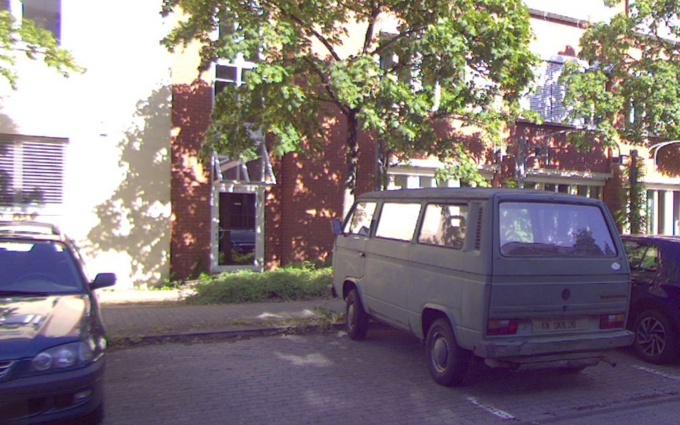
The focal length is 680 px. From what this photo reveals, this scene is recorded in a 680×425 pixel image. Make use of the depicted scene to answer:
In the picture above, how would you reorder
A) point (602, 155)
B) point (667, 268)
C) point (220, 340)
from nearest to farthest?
point (667, 268) → point (220, 340) → point (602, 155)

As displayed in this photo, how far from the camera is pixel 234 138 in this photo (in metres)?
13.4

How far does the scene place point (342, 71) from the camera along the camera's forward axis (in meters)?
11.5

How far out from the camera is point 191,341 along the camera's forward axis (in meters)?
8.47

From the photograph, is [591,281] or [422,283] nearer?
[591,281]

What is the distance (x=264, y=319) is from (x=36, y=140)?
38.0 ft

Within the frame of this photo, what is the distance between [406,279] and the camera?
724cm

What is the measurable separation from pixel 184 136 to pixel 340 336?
10.2 meters

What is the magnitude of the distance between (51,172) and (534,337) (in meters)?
12.9

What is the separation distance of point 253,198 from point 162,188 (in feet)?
8.31

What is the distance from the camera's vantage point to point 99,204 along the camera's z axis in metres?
16.2

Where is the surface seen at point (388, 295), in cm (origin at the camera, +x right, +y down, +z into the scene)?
(56, 89, 761)

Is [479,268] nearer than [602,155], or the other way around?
[479,268]

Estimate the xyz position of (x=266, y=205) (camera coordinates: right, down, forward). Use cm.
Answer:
(-185, -17, 1837)

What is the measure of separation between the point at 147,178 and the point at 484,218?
12.0 meters

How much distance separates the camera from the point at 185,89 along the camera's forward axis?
57.8ft

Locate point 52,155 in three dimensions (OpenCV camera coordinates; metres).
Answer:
(-6.17, -1.19, 15.99)

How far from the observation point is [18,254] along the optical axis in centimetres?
700

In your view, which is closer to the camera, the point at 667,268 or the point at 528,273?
the point at 528,273

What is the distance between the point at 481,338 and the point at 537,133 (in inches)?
639

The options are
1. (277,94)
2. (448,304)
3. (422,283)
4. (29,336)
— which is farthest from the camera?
(277,94)

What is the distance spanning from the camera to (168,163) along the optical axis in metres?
17.5

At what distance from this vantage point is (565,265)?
6.16 m
